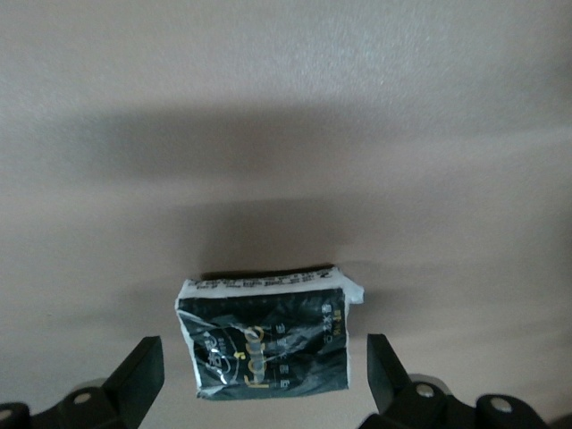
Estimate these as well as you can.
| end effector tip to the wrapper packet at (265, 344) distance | 0.7 inches. |
